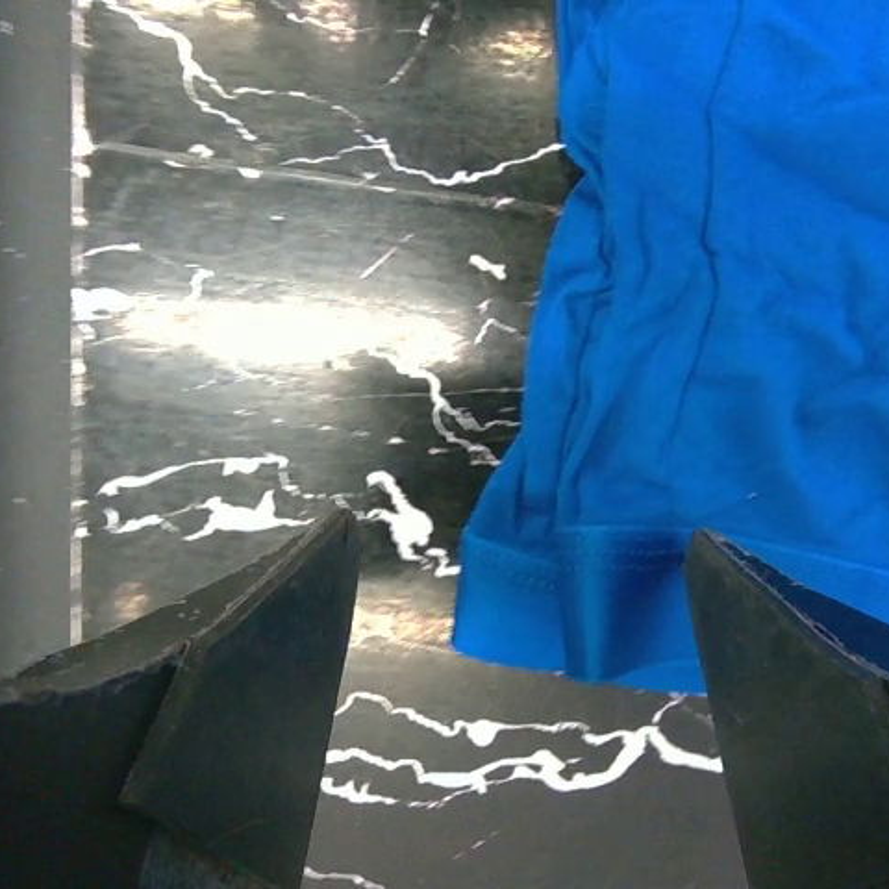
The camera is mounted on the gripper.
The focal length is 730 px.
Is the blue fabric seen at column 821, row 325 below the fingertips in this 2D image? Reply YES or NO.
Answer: NO.
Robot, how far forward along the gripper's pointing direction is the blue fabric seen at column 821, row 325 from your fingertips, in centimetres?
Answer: 3.4 cm.
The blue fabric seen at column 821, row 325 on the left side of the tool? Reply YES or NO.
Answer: NO.
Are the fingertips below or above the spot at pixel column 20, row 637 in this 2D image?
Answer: Above.
